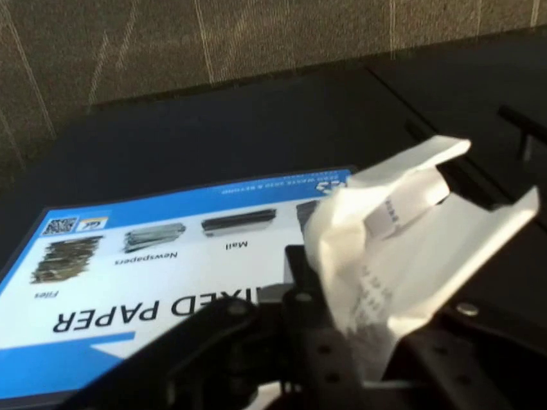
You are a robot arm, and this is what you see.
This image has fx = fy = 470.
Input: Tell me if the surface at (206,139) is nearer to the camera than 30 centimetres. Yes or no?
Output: no
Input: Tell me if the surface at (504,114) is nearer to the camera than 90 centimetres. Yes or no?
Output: yes
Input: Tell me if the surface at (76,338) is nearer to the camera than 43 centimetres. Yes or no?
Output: yes
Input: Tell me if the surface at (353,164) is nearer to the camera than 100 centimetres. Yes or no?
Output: yes
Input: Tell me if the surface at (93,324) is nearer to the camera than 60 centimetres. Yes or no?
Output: yes
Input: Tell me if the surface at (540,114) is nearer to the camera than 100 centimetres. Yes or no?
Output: yes
